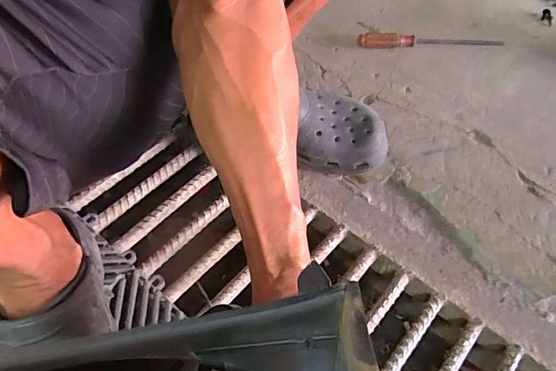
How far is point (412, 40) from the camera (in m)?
0.675
